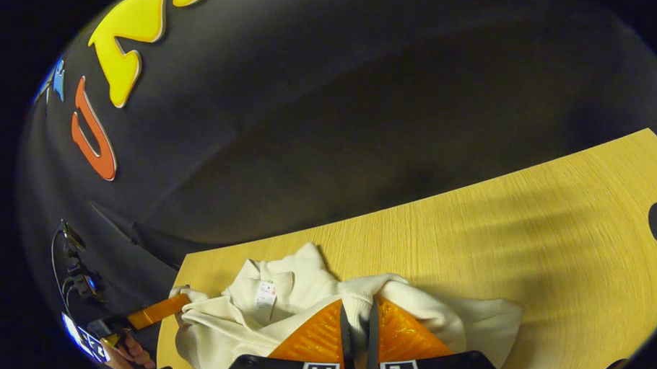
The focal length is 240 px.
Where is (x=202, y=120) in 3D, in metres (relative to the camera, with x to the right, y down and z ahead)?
(-0.150, -0.087, 0.235)

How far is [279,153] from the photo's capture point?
25.5 centimetres

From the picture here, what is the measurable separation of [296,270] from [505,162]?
0.293m

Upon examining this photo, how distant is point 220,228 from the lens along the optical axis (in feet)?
1.344

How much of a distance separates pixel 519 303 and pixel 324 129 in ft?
0.816

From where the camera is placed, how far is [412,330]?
0.083 metres

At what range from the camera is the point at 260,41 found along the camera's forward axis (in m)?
0.162

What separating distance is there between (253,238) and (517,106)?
1.487 ft

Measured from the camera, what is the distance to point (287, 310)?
235mm

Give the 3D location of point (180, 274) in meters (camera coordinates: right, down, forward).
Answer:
(-0.451, 0.283, 0.534)

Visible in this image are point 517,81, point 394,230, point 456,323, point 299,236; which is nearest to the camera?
point 456,323

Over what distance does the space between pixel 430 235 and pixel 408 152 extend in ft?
0.325

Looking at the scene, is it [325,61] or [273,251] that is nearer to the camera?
[325,61]

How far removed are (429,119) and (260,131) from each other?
17.1 cm

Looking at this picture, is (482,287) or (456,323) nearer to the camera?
(456,323)

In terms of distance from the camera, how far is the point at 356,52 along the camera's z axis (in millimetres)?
161

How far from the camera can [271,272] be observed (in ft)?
0.996

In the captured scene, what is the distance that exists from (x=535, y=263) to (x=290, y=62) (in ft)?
0.935

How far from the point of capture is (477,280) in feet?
0.483

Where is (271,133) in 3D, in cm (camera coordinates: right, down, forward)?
(-6.1, -6.1, 23.6)

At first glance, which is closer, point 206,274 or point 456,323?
point 456,323

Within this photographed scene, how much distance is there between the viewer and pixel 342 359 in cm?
6.4

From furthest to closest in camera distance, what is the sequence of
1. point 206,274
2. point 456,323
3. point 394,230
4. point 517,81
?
point 206,274
point 394,230
point 517,81
point 456,323
